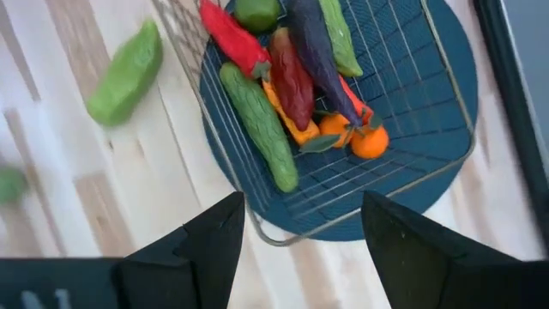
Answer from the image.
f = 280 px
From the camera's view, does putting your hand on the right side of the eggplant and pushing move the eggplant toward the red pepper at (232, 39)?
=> yes
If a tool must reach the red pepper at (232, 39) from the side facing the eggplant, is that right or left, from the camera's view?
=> right
